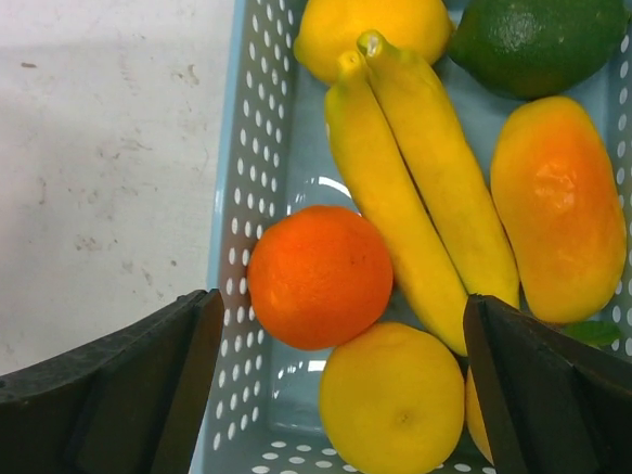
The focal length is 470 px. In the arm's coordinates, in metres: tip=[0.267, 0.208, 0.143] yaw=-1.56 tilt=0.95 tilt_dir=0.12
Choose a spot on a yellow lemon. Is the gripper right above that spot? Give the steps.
Yellow lemon: at (390, 383)
Spot straight below the gripper: (367, 291)
Gap right in the picture ≈ 0.010 m
Gap up in the picture ≈ -0.042 m
Picture right, in the arm's axes = (cos(yaw), sin(yaw)) = (cos(-1.56), sin(-1.56)) = (0.011, -1.000)
Picture up, in the arm's axes = (-sin(yaw), cos(yaw)) = (1.000, 0.011)
Move = gap right · picture right + gap up · picture up = 0.010 · (0.011, -1.000) + (-0.042) · (1.000, 0.011) = (-0.042, -0.010) m
New position = tip + move = (0.267, 0.208) + (-0.042, -0.010) = (0.225, 0.198) m
Length of the move = √((-0.042)² + (-0.010)²) = 0.043 m
Lined up (within 0.02 m)? 0.043 ≥ 0.02, so no
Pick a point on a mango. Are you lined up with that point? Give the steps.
Mango: at (554, 186)
Spot straight below the gripper: (367, 291)
Gap right in the picture ≈ 0.090 m
Gap up in the picture ≈ 0.051 m
Picture right, in the arm's axes = (cos(yaw), sin(yaw)) = (cos(-1.56), sin(-1.56)) = (0.011, -1.000)
Picture up, in the arm's axes = (-sin(yaw), cos(yaw)) = (1.000, 0.011)
Move = gap right · picture right + gap up · picture up = 0.090 · (0.011, -1.000) + 0.051 · (1.000, 0.011) = (0.052, -0.089) m
New position = tip + move = (0.267, 0.208) + (0.052, -0.089) = (0.319, 0.119) m
Length of the move = √(0.052² + (-0.089)²) = 0.103 m
Lined up (within 0.02 m)? 0.103 ≥ 0.02, so no
